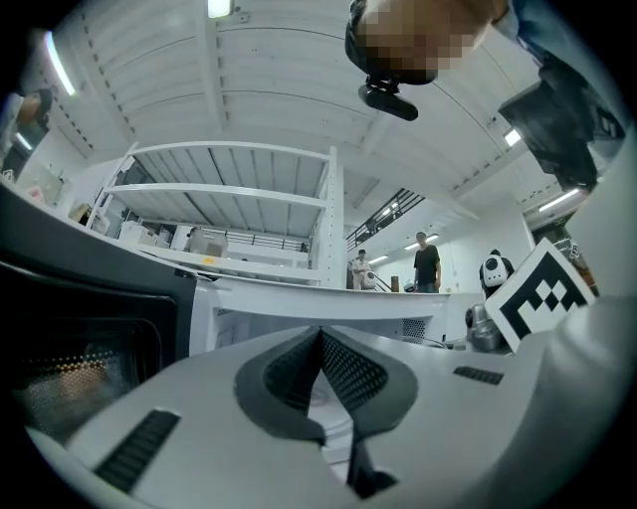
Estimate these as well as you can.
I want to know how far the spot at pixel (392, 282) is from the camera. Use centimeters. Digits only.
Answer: 354.9
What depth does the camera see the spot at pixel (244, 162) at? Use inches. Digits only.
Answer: 39.8
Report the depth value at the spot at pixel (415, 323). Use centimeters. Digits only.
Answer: 20.6
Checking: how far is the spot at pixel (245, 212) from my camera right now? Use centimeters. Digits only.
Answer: 99.2
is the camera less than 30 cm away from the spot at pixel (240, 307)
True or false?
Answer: True.
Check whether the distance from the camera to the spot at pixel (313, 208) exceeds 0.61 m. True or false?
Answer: True.
